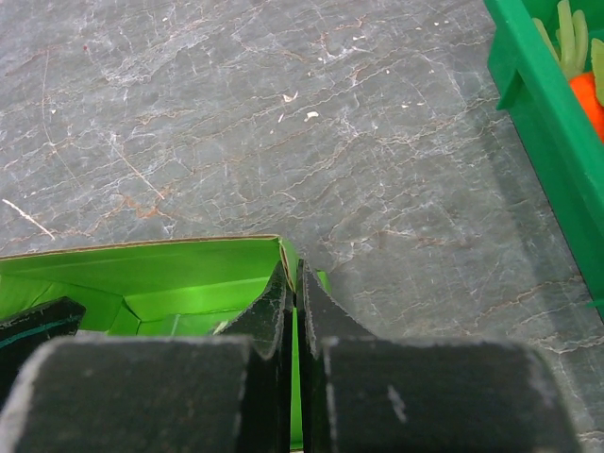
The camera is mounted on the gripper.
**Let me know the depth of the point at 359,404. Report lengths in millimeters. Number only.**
31

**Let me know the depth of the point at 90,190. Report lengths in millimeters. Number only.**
280

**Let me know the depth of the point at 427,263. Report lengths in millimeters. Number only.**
214

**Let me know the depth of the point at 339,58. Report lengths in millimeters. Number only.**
279

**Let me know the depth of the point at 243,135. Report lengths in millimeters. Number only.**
270

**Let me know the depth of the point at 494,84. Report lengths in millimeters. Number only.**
247

